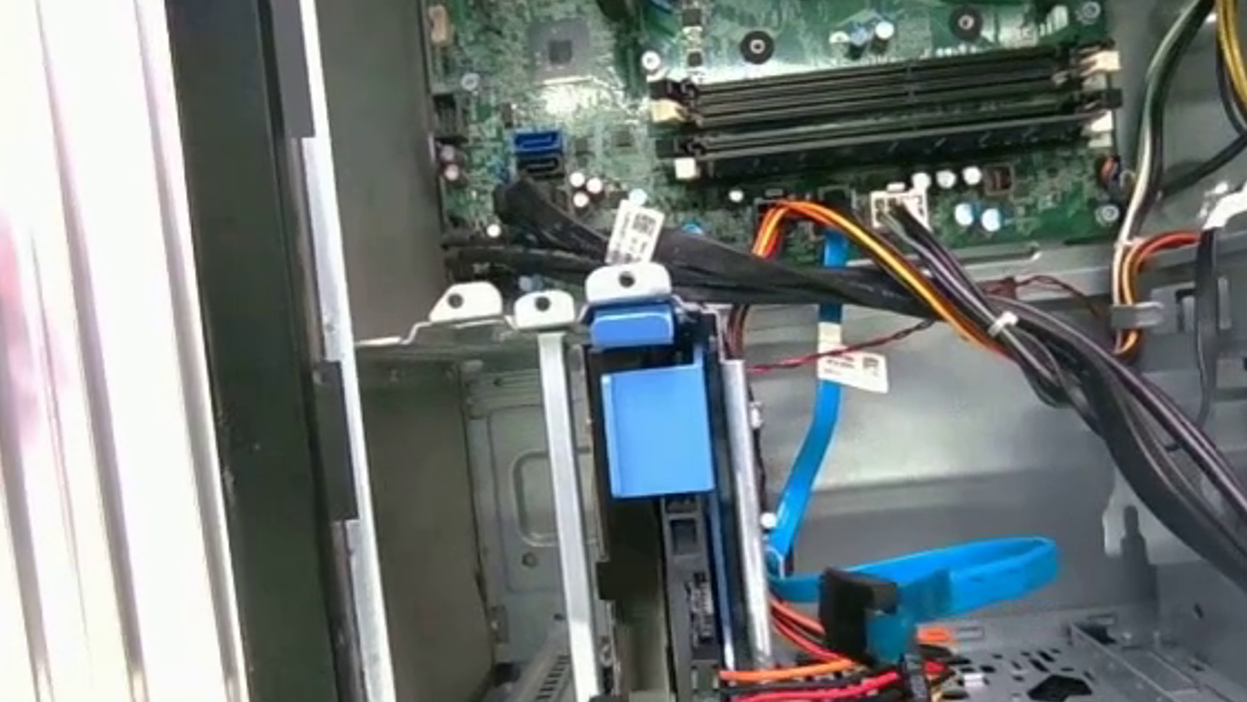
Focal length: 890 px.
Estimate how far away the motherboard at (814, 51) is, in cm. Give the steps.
Physical size ≈ 24.1 cm
Opposite edges: (427, 51), (1110, 51)
Size in the image = 1110 - 427 = 683 px
Depth = focal length · physical size / size in the image = 890 · 24.1 / 683 = 31.4 cm
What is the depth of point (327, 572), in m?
0.173
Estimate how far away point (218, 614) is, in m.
0.170
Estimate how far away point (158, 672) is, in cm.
16.9
